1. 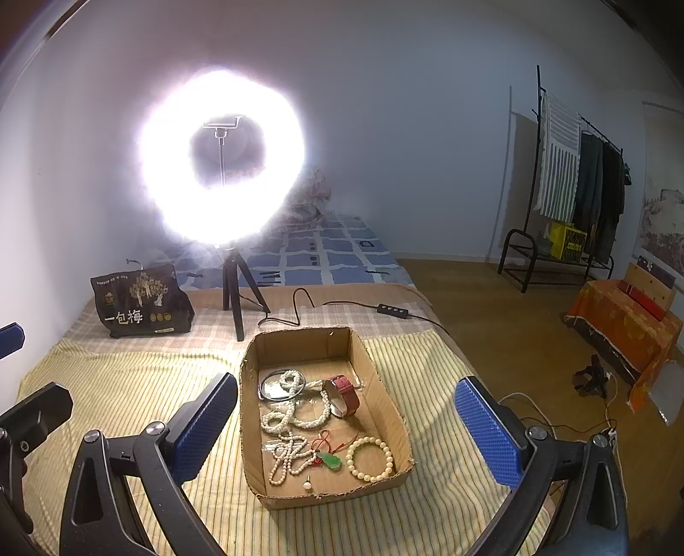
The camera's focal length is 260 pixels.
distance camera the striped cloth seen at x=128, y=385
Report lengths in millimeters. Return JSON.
{"estimate_mm": 329}
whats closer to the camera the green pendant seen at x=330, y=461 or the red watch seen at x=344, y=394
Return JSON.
{"estimate": "green pendant"}
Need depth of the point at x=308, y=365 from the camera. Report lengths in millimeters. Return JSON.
{"estimate_mm": 426}
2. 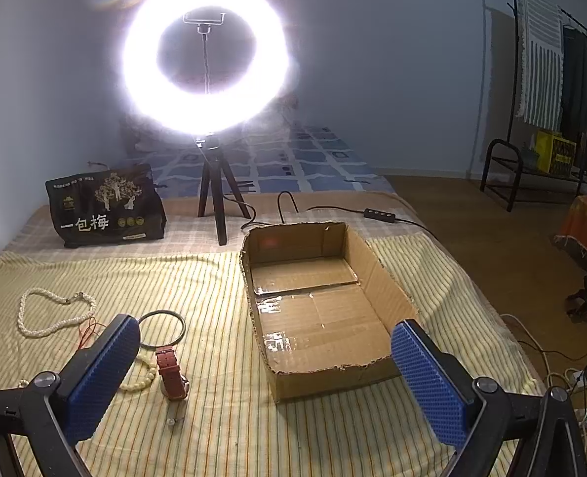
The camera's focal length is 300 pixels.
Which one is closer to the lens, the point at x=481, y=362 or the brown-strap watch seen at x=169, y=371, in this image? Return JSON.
{"estimate": "brown-strap watch seen at x=169, y=371"}
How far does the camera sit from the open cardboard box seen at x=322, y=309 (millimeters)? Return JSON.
{"estimate_mm": 401}
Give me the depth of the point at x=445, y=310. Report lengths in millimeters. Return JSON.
{"estimate_mm": 398}
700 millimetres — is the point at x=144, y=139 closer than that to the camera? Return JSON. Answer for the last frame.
{"estimate": false}
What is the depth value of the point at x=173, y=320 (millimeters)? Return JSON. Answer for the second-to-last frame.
{"estimate_mm": 464}
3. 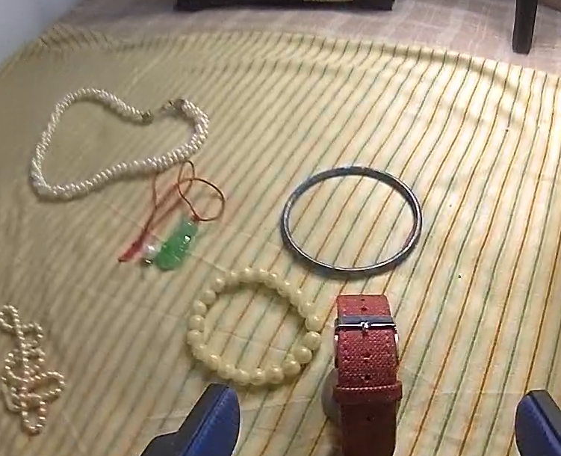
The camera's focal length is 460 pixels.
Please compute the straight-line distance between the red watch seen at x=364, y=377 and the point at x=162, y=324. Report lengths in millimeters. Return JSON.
{"estimate_mm": 121}
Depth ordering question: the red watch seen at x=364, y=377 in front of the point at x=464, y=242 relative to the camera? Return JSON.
{"estimate": true}
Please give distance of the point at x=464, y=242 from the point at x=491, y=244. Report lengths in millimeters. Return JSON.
{"estimate_mm": 14}
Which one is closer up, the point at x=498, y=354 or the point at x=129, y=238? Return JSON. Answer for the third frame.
{"estimate": "point at x=498, y=354"}
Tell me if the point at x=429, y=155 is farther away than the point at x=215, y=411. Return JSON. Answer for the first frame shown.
{"estimate": true}
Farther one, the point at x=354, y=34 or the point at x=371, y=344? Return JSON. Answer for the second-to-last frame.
{"estimate": "point at x=354, y=34"}
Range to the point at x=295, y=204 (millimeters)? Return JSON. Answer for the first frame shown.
{"estimate_mm": 1159}
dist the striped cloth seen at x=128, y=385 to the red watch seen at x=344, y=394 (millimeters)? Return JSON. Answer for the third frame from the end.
{"estimate_mm": 382}
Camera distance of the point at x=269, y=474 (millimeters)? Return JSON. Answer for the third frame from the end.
{"estimate_mm": 250}
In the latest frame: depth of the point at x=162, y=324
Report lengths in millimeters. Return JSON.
{"estimate_mm": 219}
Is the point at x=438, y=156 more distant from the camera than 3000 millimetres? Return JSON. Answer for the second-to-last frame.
{"estimate": false}
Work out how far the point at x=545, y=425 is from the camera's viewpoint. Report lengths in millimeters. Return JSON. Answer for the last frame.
{"estimate_mm": 80}
